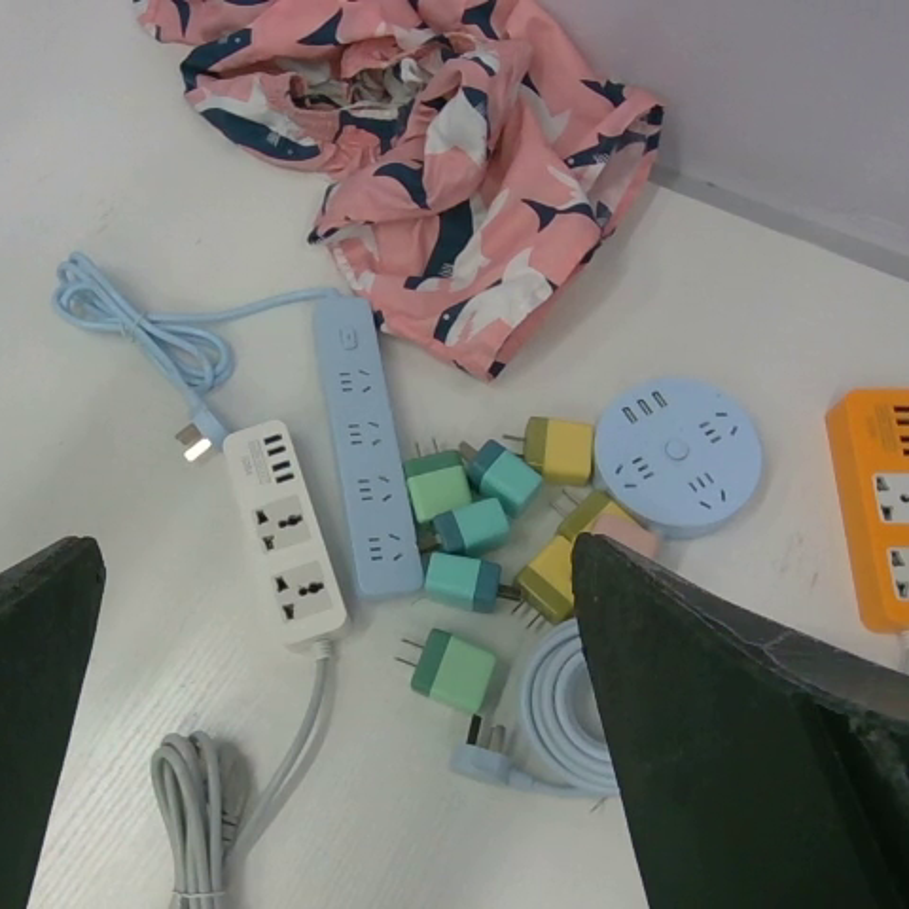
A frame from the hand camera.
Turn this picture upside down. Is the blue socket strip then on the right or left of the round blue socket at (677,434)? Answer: right
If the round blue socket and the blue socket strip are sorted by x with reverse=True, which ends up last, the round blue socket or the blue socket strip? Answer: the blue socket strip
